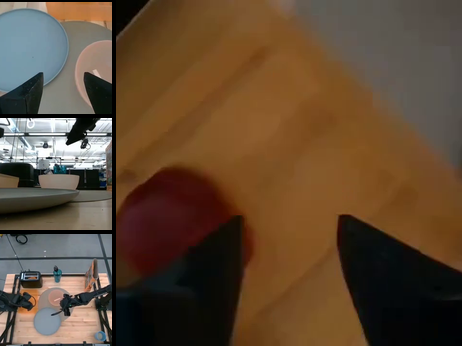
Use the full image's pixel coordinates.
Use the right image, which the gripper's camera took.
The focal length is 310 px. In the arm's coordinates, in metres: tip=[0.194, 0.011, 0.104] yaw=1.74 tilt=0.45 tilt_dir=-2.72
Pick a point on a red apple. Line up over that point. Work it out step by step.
Red apple: pixel (164, 226)
Going straight down, the gripper lands at: (301, 216)
Gap right in the picture ≈ -0.080 m
Gap up in the picture ≈ -0.005 m
Picture right, in the arm's axes = (cos(yaw), sin(yaw)) = (cos(1.74), sin(1.74)) = (-0.168, 0.986)
Picture up, in the arm's axes = (-sin(yaw), cos(yaw)) = (-0.986, -0.168)
Move = gap right * picture right + gap up * picture up = -0.080 * (-0.168, 0.986) + (-0.005) * (-0.986, -0.168) = (0.018, -0.078) m
Goal = tip + move = (0.194, 0.011) + (0.018, -0.078) = (0.212, -0.067) m
Length of the move = sqrt(0.018^2 + (-0.078)^2) = 0.080 m
Lined up to begin with (within 0.02 m)? 0.080 >= 0.02, so no
